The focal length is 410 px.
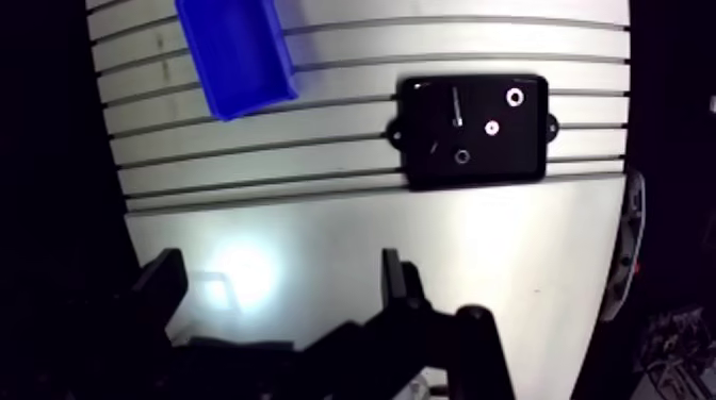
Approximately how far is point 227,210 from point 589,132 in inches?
21.45

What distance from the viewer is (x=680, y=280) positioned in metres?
1.720

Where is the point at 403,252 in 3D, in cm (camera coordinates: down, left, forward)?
(6.1, -7.2, 59.4)

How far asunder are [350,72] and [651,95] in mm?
1570

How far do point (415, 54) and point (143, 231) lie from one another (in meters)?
0.482

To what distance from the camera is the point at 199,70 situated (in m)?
0.433

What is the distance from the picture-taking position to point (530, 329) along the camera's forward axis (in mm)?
649

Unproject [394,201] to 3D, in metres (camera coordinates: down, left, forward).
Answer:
(-0.013, -0.056, 0.561)

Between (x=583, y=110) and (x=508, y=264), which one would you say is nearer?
(x=583, y=110)

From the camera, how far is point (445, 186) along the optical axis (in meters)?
0.549

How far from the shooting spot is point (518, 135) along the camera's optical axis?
1.724 ft

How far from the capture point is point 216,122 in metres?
0.533

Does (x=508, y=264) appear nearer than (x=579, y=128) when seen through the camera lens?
No

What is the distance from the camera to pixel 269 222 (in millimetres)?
576

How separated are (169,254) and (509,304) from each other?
0.595 meters

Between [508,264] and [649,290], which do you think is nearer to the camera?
[508,264]

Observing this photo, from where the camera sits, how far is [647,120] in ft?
4.596

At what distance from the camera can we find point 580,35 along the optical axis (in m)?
0.469

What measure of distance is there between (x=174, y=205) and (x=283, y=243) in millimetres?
181

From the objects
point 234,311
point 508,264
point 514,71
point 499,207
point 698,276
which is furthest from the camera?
point 698,276

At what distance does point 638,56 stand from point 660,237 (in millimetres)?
909

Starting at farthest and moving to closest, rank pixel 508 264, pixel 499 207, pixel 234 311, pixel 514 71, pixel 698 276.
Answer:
1. pixel 698 276
2. pixel 234 311
3. pixel 508 264
4. pixel 499 207
5. pixel 514 71

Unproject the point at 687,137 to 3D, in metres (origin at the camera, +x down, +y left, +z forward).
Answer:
(-0.345, -1.569, 1.420)
